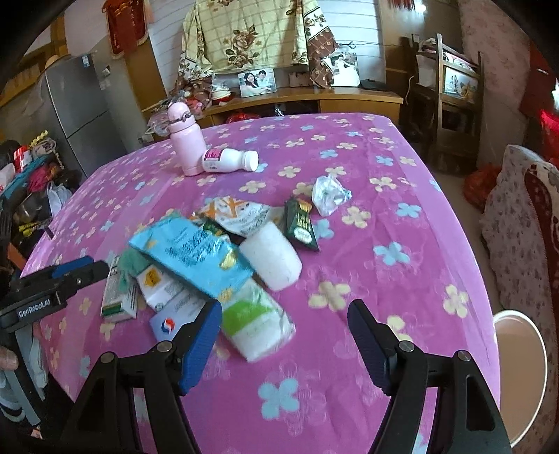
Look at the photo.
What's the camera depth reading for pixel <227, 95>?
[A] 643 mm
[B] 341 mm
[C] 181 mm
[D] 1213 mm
D
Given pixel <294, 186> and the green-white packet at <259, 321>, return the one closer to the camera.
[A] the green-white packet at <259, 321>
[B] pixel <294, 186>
A
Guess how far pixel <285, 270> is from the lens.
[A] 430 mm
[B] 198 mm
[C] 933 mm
B
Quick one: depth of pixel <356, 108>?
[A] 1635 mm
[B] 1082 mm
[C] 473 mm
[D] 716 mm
B
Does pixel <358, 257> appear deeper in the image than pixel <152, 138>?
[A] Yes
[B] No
B
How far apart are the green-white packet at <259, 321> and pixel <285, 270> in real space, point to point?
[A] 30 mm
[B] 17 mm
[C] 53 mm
C
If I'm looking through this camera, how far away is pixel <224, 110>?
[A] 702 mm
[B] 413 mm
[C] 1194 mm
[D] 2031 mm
C
